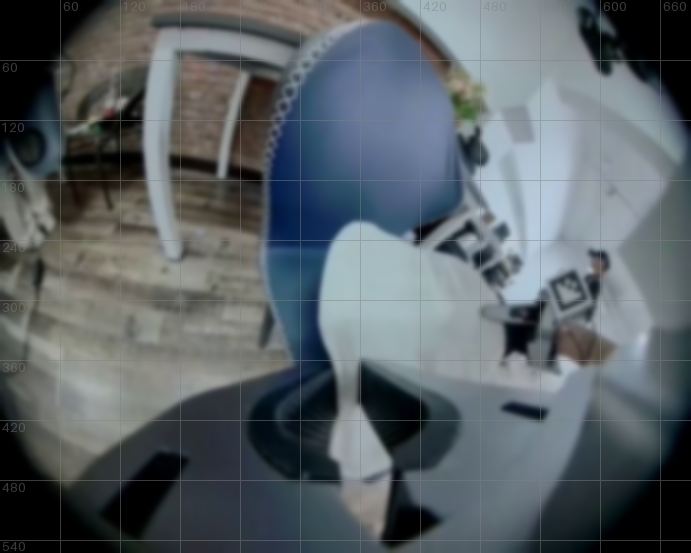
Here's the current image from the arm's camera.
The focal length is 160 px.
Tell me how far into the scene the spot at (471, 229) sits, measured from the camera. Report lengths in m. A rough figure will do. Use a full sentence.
The spot at (471, 229) has a depth from the camera of 1.11 m.
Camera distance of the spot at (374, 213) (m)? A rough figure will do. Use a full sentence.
From the lens, the spot at (374, 213) is about 0.31 m away.
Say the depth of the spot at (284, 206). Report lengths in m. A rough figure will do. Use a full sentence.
Measured from the camera, the spot at (284, 206) is 0.20 m away.
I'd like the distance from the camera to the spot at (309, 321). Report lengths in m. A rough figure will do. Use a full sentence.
The depth of the spot at (309, 321) is 0.23 m.
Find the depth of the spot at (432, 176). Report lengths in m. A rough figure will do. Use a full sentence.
Relative to the camera, the spot at (432, 176) sits at a depth of 0.30 m.
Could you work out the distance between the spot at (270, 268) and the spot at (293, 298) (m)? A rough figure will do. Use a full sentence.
A straight line from the spot at (270, 268) to the spot at (293, 298) would be 0.06 m long.
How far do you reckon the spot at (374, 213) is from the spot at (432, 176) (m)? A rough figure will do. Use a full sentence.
The segment joining the spot at (374, 213) and the spot at (432, 176) has a length of 0.16 m.
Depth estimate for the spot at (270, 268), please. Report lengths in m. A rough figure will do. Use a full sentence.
Measured from the camera, the spot at (270, 268) is 0.23 m away.
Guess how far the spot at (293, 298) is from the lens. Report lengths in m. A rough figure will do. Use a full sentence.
From the lens, the spot at (293, 298) is about 0.23 m away.
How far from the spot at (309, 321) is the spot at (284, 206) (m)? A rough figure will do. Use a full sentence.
The distance separating the spot at (284, 206) and the spot at (309, 321) is roughly 0.16 m.
